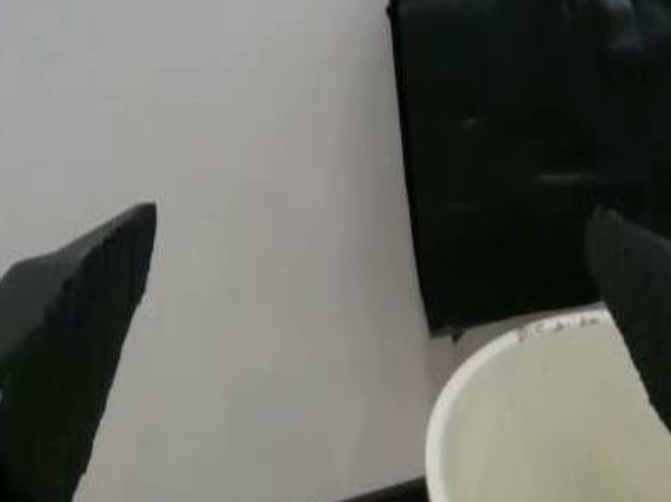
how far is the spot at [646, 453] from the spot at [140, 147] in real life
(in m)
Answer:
0.48m
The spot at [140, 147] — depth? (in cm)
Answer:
52cm
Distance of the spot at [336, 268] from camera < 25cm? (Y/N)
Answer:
N
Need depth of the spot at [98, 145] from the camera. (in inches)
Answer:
20in
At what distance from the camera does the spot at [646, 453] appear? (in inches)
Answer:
17in
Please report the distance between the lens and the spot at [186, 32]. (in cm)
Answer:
50cm
